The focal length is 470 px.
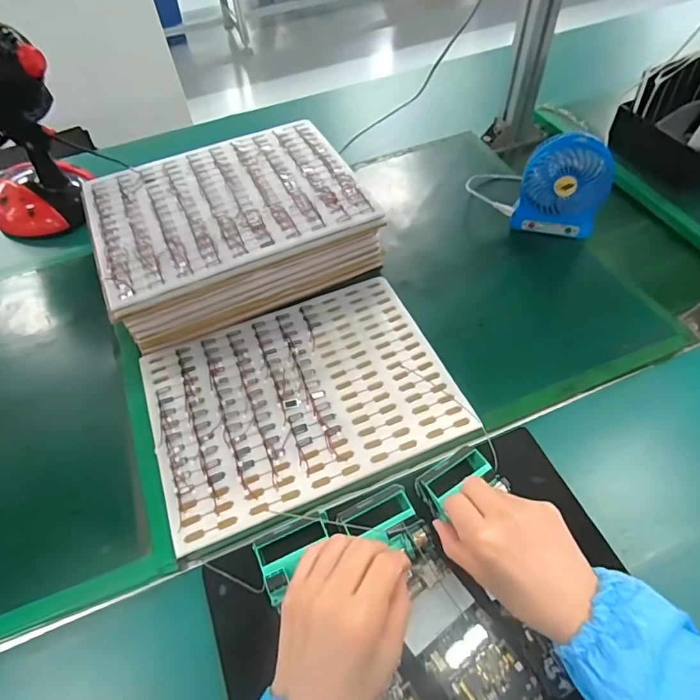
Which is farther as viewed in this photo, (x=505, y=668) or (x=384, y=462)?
(x=384, y=462)

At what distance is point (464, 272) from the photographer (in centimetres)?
63.2

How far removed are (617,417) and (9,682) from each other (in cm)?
72.2

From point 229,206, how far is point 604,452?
596 millimetres

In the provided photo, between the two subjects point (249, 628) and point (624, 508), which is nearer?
point (249, 628)

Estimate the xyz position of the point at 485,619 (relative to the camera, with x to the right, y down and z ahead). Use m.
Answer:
(0.114, 0.226, 0.396)

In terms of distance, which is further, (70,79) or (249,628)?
(70,79)

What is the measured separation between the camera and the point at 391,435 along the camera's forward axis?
0.485m

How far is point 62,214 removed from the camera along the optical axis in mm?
701

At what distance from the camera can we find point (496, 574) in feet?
1.078

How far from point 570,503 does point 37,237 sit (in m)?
0.808

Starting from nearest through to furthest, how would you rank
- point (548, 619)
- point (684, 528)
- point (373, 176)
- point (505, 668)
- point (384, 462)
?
1. point (548, 619)
2. point (505, 668)
3. point (384, 462)
4. point (684, 528)
5. point (373, 176)

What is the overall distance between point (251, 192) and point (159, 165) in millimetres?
144

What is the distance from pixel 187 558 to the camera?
433 millimetres

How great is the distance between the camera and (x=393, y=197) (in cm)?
72.9

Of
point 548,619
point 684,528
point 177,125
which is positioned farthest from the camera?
point 177,125

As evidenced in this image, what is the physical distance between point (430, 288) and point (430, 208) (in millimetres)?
158

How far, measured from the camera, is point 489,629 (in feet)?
1.287

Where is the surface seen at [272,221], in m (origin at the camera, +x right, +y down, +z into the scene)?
(-0.089, -0.147, 0.541)

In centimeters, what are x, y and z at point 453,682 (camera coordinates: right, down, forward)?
(8.1, 26.1, 37.1)

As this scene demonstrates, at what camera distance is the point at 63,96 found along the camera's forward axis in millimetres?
1102

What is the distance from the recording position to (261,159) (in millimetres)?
613

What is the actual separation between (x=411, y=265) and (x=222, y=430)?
0.329m
